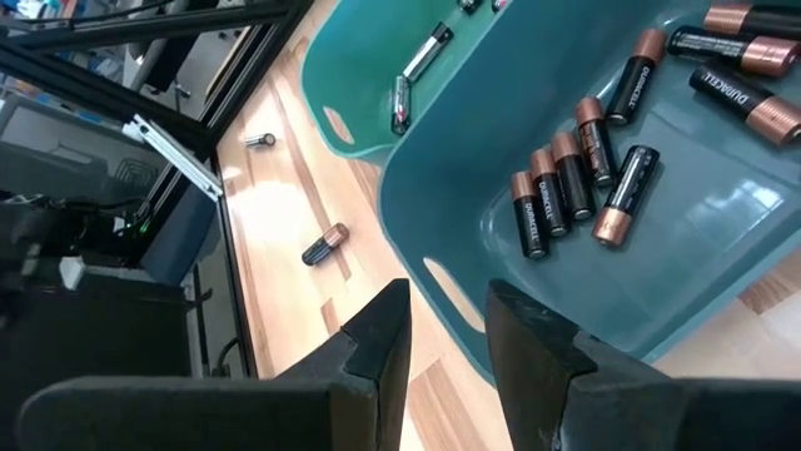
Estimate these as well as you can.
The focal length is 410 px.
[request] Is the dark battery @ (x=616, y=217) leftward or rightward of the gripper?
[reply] For the dark battery @ (x=616, y=217), it's right.
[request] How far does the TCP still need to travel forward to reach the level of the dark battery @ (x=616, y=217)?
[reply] About 8.6 cm, forward only.
